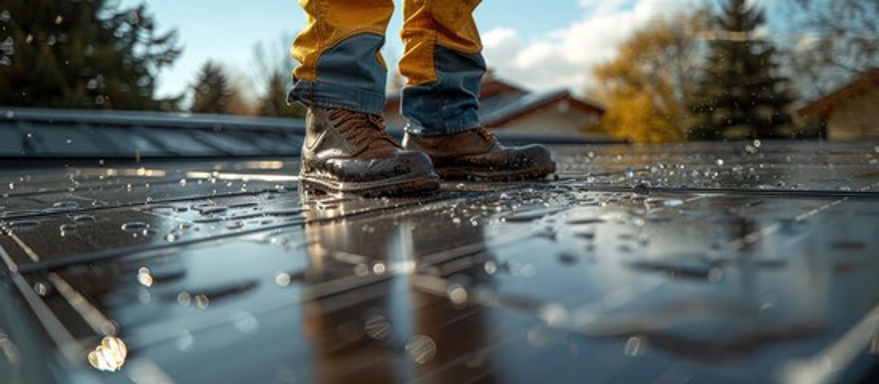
the jeans cuff located at (337, 96) depth (from camera) = 1.53 metres.
the boot sole located at (370, 186) depth (from camera) = 1.47 metres.
point (439, 93) depth (from camera) = 1.66 metres.
